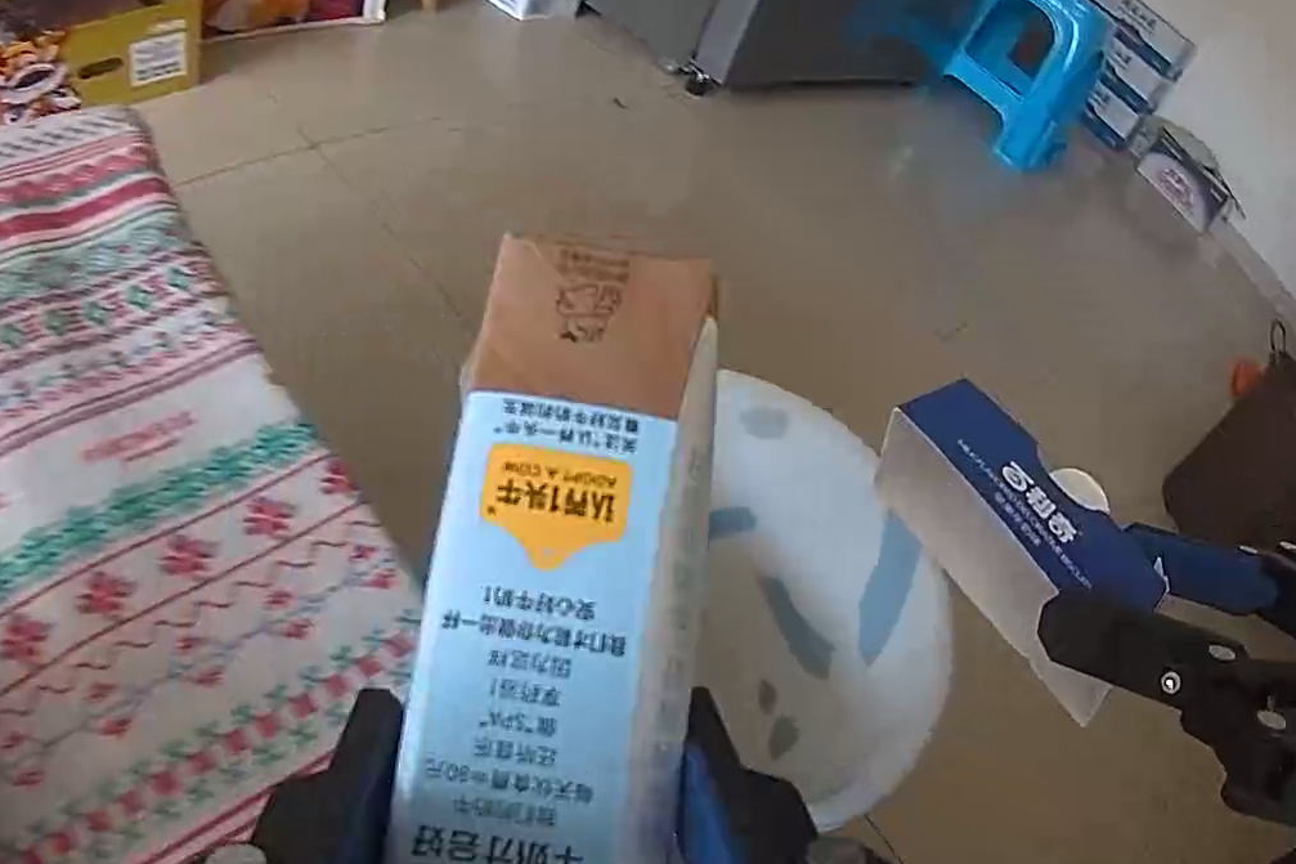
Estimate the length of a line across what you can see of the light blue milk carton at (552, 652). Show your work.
True size ≈ 3.6 cm
Edges: (422, 631), (692, 675)
Size in the image = √((692 − 422)² + (675 − 631)²) = 274 px
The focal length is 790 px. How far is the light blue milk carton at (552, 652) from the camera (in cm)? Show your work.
Depth = focal length × true size ÷ size in the image = 790 × 3.6 ÷ 274 = 10.4 cm
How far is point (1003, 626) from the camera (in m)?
0.177
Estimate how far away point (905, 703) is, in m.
0.278
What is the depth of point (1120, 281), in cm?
130.0
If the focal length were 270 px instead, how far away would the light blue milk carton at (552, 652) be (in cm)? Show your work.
Depth = focal length × true size ÷ size in the image = 270 × 3.6 ÷ 274 = 3.5 cm
